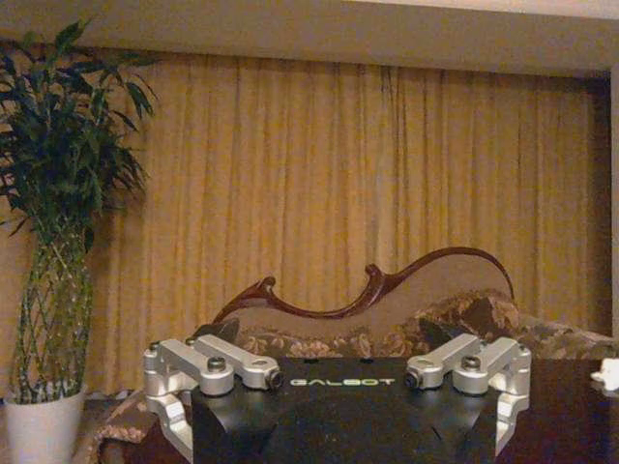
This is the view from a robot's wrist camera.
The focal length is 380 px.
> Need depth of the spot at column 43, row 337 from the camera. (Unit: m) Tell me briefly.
The distance between the lens and the spot at column 43, row 337 is 1.9 metres.
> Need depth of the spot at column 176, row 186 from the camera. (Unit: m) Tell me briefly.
The distance between the lens and the spot at column 176, row 186 is 2.5 metres.
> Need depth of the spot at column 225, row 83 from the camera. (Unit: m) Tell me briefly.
The distance between the lens and the spot at column 225, row 83 is 2.6 metres.
